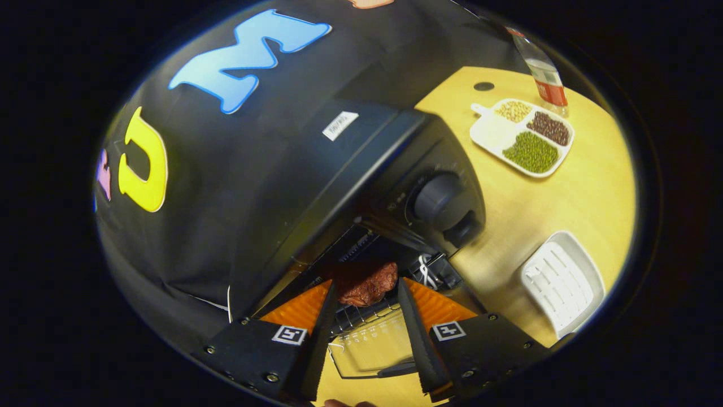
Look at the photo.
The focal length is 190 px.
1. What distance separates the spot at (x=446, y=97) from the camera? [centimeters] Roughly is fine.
Maybe 30 centimeters.
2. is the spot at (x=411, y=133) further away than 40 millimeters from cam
yes
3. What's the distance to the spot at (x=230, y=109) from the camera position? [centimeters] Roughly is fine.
The depth is 24 centimeters.
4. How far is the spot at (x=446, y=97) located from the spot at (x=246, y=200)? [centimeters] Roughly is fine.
Roughly 54 centimeters.
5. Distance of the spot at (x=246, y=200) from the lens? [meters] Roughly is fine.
The spot at (x=246, y=200) sits about 0.36 meters away.
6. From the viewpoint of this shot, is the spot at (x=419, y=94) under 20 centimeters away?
no
